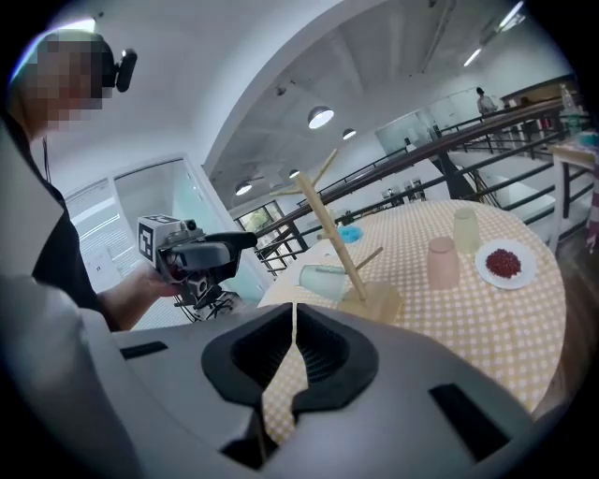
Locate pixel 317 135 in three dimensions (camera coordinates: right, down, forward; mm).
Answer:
(890, -4203, 5199)

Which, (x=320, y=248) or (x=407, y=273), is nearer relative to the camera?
(x=407, y=273)

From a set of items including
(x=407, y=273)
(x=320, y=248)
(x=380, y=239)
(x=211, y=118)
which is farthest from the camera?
(x=211, y=118)

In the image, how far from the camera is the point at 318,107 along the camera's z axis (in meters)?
1.917

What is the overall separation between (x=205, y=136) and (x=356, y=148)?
19.348 feet

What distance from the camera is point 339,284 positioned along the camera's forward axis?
0.273 meters

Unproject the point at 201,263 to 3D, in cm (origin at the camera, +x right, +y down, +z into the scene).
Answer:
(-12.0, 3.6, 15.7)

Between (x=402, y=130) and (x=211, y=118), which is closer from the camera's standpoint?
(x=211, y=118)

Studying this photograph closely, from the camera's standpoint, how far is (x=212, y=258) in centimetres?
15.7

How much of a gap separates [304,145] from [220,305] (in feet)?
20.785

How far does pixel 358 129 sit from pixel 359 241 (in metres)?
6.774

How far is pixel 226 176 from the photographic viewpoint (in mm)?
4426

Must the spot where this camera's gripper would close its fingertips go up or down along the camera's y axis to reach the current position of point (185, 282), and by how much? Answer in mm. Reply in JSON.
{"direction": "down", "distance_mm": 22}

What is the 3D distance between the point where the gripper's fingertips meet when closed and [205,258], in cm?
11.9

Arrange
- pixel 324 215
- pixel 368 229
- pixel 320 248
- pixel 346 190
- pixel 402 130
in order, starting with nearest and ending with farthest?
pixel 324 215
pixel 368 229
pixel 320 248
pixel 346 190
pixel 402 130

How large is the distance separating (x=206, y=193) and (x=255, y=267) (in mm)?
1112

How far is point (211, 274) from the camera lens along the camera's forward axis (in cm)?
22.7

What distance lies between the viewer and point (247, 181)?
4076 mm

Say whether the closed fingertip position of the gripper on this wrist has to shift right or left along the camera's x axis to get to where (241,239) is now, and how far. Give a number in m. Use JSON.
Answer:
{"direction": "left", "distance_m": 0.089}

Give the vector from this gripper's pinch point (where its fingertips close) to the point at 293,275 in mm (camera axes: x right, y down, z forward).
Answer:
(-9, 149, 583)

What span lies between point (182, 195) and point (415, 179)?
24.839 feet

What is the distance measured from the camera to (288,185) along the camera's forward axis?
7.042 m

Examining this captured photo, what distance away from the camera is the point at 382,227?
0.607 metres

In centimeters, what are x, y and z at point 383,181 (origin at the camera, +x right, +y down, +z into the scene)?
(379.8, -232.9, 542.7)

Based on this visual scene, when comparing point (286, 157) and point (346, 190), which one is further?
point (286, 157)

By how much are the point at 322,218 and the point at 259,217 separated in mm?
6342

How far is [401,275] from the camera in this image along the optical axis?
1.064ft
